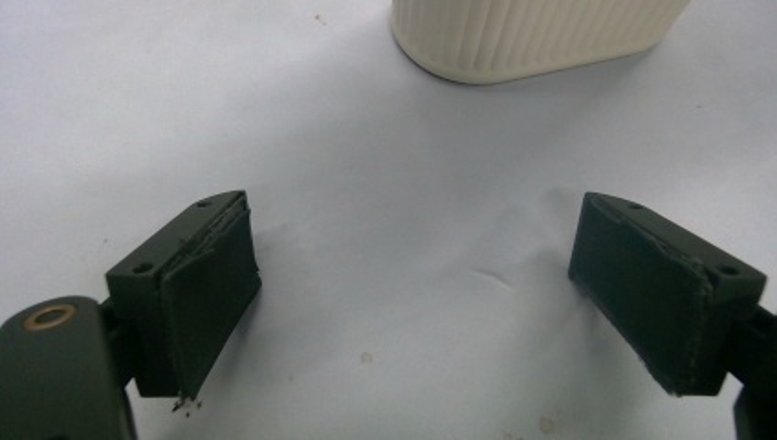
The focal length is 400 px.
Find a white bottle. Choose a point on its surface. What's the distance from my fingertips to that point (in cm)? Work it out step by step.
Where the fingertips would meet: pixel (424, 227), depth ≈ 11.2 cm
White bottle: pixel (481, 41), depth ≈ 11.3 cm
Forward = object depth − fingertip depth = 11.3 − 11.2 = 0.1 cm
Right of the fingertips ≈ 1.7 cm
Down from the fingertips ≈ -5.3 cm
Distance = √(forward² + right² + down²) = √(0.1² + 1.7² + (-5.3)²) = 5.6 cm
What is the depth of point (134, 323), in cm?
6.2
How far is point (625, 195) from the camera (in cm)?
11.4
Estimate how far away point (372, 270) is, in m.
0.104
